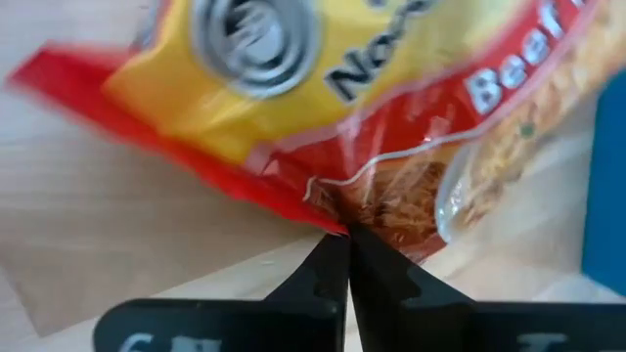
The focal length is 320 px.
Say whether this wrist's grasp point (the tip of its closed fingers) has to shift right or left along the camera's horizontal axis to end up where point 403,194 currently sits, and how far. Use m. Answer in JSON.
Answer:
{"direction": "right", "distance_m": 0.021}

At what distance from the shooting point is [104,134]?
0.244ft

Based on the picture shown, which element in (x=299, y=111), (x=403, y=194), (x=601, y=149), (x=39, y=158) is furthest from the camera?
(x=601, y=149)

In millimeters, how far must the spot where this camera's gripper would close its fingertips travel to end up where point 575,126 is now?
154

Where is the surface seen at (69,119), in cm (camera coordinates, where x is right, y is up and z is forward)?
(-5.6, 1.3, 7.1)

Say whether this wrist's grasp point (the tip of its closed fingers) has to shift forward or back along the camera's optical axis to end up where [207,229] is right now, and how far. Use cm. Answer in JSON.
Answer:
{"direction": "back", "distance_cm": 2.0}

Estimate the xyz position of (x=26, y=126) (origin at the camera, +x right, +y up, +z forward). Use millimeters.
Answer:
(-62, 11, 67)

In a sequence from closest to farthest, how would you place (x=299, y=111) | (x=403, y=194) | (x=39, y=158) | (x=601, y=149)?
(x=39, y=158), (x=299, y=111), (x=403, y=194), (x=601, y=149)

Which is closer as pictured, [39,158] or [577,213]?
[39,158]

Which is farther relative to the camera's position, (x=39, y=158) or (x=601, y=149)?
(x=601, y=149)

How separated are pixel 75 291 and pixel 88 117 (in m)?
0.043

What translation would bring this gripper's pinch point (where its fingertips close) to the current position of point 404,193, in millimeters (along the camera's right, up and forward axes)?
(21, 14, 2)

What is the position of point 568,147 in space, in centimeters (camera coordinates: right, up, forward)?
(13.9, 1.8, 17.3)

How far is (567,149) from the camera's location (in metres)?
0.173

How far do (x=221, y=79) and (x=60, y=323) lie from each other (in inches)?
2.86

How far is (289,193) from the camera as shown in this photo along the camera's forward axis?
96 millimetres

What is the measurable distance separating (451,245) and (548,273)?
9.8 cm

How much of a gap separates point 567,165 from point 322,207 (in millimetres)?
159

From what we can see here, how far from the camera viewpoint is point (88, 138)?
7.3 centimetres

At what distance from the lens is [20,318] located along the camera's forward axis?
7.4cm

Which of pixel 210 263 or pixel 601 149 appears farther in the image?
pixel 601 149

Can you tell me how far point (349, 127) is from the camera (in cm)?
9.8

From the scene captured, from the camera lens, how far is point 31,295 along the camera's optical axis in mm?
74

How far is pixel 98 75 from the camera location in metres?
0.070

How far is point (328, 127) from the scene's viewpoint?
0.313 feet

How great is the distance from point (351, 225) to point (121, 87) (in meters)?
0.074

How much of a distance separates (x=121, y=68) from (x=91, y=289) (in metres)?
0.055
